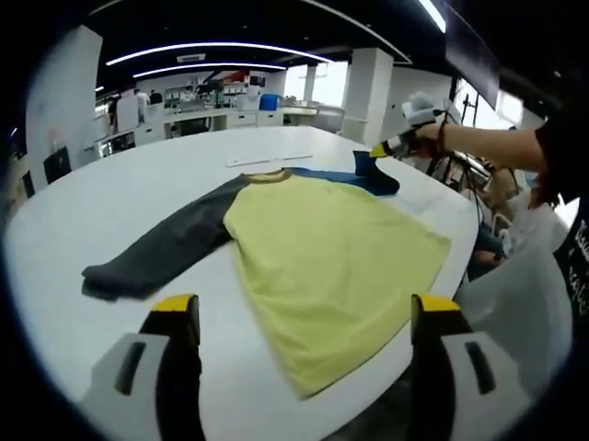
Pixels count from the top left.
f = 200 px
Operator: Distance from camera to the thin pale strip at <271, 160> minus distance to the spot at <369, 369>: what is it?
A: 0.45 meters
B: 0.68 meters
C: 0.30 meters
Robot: A
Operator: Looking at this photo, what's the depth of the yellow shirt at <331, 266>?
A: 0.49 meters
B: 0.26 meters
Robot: B
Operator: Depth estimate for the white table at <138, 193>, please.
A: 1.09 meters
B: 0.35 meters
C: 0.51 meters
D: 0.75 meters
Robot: B
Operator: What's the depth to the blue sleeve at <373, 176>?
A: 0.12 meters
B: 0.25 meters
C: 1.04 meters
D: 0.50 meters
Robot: D
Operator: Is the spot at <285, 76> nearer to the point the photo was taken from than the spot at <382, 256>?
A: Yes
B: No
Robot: B
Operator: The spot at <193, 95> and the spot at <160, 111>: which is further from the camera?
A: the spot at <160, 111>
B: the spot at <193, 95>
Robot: B
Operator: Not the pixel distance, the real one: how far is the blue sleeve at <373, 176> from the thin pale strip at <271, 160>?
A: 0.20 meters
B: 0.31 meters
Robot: B
